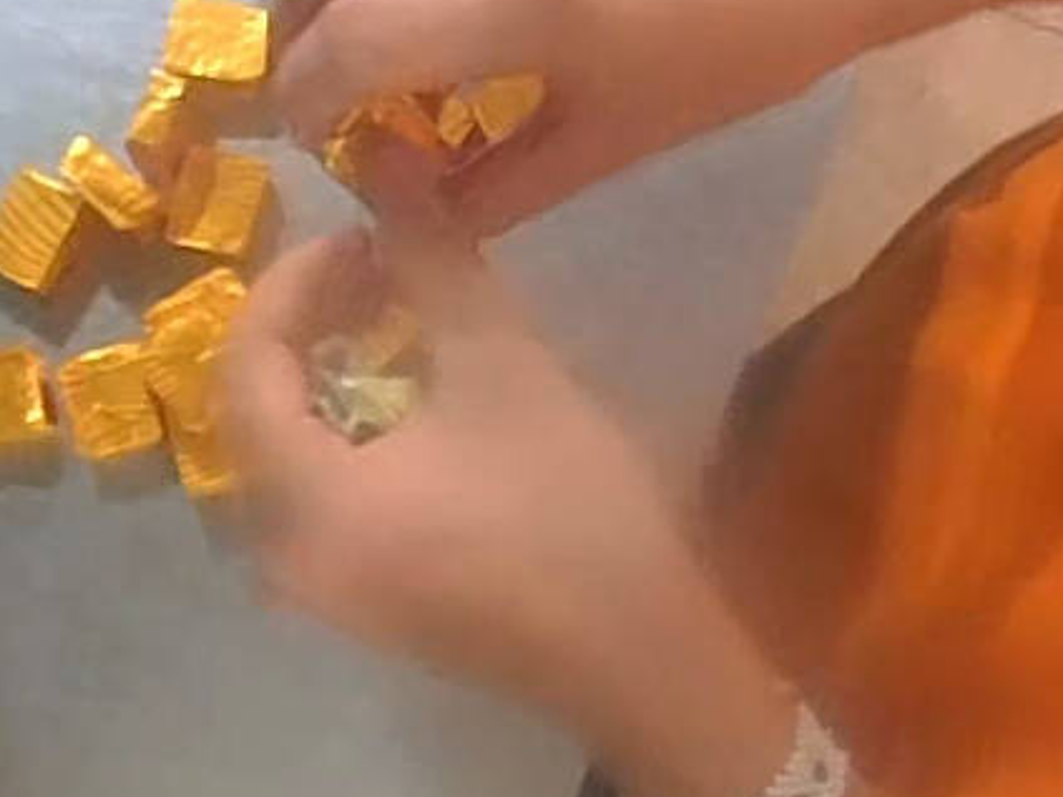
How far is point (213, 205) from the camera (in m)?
0.41
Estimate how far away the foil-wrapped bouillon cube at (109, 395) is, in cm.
40.8
